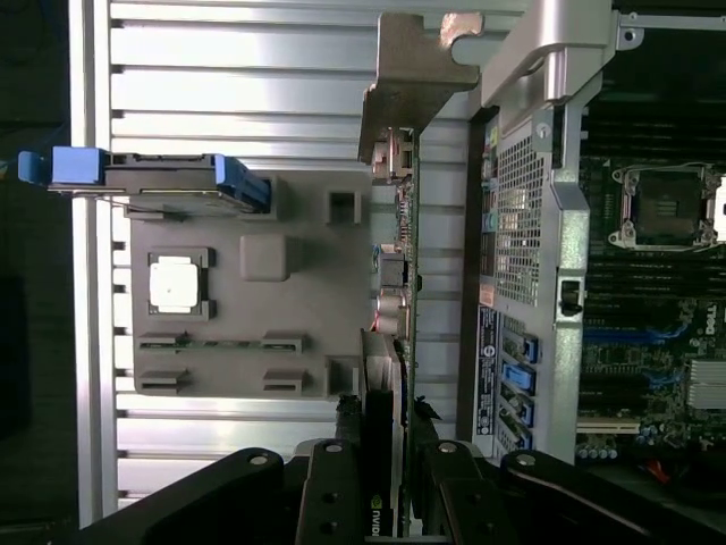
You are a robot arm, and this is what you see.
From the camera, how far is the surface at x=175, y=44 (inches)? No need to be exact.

Depth: 16 inches.

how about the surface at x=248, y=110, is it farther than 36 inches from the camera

no

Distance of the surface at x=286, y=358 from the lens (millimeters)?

About 415 millimeters from the camera.

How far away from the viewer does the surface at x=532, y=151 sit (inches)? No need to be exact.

Approximately 11 inches.

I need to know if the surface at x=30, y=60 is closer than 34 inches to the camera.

no

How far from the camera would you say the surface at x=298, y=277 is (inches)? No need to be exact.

Approximately 16 inches.

